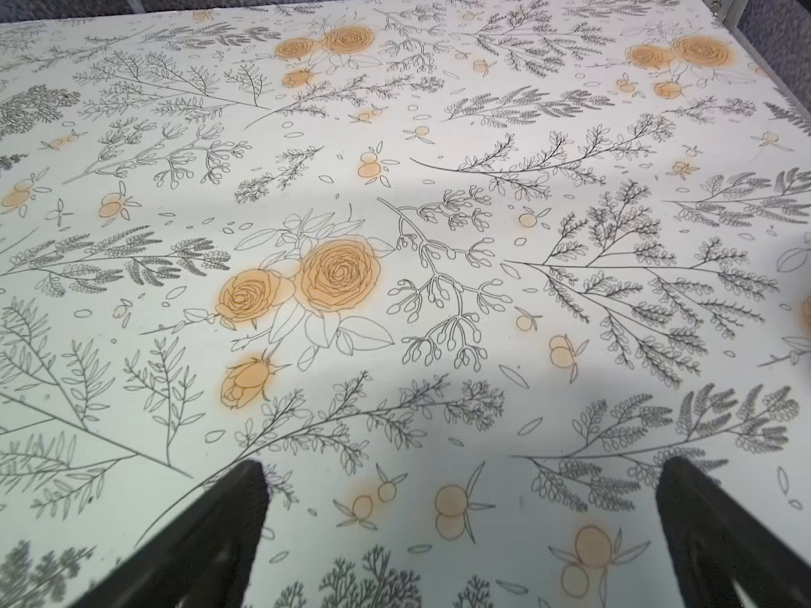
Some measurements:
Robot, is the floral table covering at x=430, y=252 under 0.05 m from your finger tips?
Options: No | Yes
No
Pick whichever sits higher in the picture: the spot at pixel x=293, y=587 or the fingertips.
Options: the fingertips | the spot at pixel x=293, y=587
the fingertips
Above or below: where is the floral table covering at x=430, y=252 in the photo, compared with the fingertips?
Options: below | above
above
